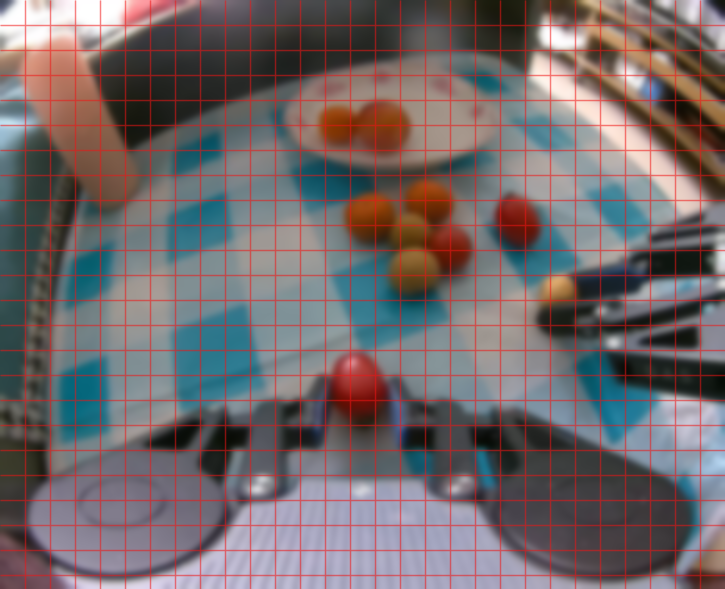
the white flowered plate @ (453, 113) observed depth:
27.6 cm.
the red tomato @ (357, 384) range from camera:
14.5 cm.
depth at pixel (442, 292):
20.2 cm.
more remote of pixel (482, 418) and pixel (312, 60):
Pixel (312, 60).
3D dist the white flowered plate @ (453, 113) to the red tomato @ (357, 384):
26.9 cm.
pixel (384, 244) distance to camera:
22.1 cm.
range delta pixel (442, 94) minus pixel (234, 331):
9.0 cm.
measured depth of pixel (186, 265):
22.2 cm.
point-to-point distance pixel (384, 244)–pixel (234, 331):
11.0 cm.
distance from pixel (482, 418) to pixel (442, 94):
31.5 cm.
